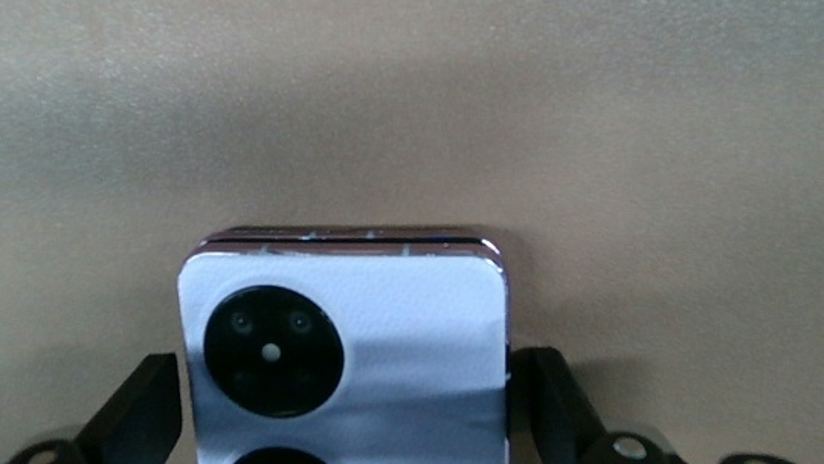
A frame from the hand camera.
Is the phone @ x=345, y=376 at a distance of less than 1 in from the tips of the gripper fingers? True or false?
False
